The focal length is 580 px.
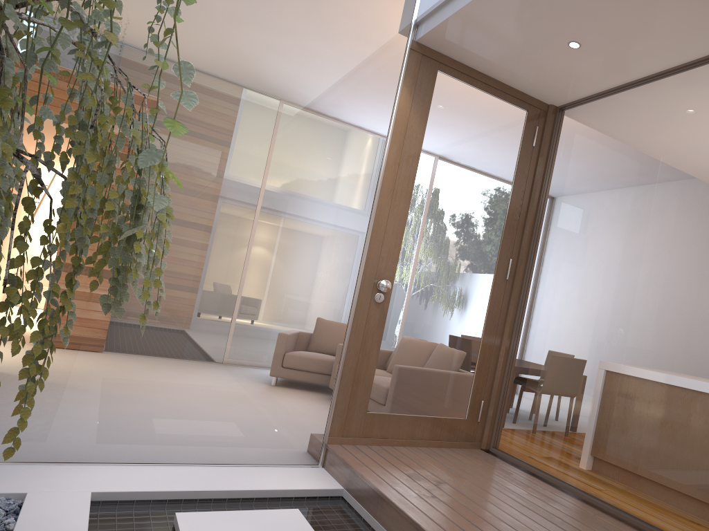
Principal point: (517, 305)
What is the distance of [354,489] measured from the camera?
9.80 feet

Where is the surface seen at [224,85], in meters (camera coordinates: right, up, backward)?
(-1.52, 1.12, -2.97)

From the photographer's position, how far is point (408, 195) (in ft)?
11.8

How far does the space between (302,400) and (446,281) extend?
1124 millimetres

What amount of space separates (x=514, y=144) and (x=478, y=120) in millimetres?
317

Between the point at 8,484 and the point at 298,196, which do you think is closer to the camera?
the point at 8,484

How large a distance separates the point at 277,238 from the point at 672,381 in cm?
224

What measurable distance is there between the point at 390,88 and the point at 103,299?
2.70 metres

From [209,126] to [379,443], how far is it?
79.5 inches

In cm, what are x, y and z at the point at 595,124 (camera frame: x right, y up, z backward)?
(47, 117, -377)

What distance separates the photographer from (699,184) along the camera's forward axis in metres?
2.99

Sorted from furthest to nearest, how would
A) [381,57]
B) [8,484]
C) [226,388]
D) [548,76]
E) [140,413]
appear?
1. [548,76]
2. [381,57]
3. [226,388]
4. [140,413]
5. [8,484]

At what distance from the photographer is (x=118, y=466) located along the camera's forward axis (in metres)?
2.82

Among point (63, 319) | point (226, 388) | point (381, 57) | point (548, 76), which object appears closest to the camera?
point (63, 319)

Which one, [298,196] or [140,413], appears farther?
[298,196]

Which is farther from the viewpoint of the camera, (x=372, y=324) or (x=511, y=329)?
(x=511, y=329)

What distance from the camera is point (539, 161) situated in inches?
162

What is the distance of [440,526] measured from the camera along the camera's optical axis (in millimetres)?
2403

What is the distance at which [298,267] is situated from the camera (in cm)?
325

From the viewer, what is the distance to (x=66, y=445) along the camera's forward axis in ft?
8.91

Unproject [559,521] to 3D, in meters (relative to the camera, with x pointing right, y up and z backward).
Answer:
(0.21, -1.02, -2.74)

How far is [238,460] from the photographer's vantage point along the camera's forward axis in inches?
124

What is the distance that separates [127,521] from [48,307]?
1701mm
